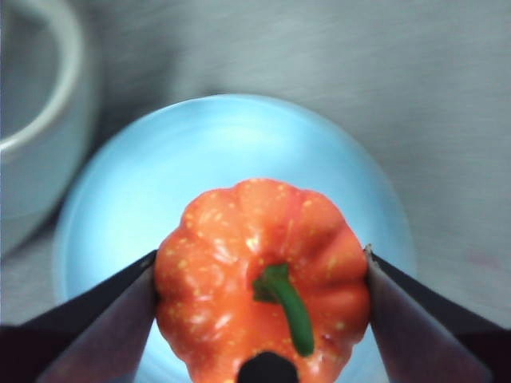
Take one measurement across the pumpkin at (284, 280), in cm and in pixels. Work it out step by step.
Actual size ≈ 6.6 cm
Edge pixels: (155, 280), (364, 280)
Size in pixels = 364 − 155 = 209 px
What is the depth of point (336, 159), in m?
0.234
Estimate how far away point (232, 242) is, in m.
0.105
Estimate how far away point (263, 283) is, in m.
0.099
